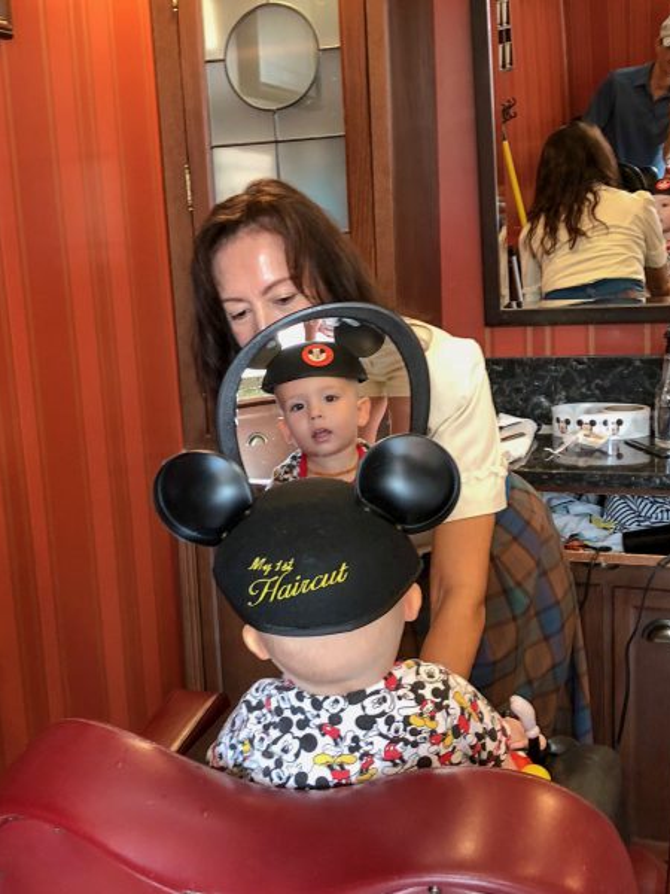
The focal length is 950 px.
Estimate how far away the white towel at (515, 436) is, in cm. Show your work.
Edges: (515, 416), (515, 465)
Real size: about 11.3 cm
Size in pixels = 465 - 416 = 49 px
Depth = focal length * real size / size in pixels = 950 * 11.3 / 49 = 219.1 cm
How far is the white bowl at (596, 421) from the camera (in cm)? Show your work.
Edges: (552, 418), (650, 422)
Real size: about 22.8 cm
Size in pixels = sqrt((650 - 552)^2 + (422 - 418)^2) = 98 px
Depth = focal length * real size / size in pixels = 950 * 22.8 / 98 = 221.0 cm
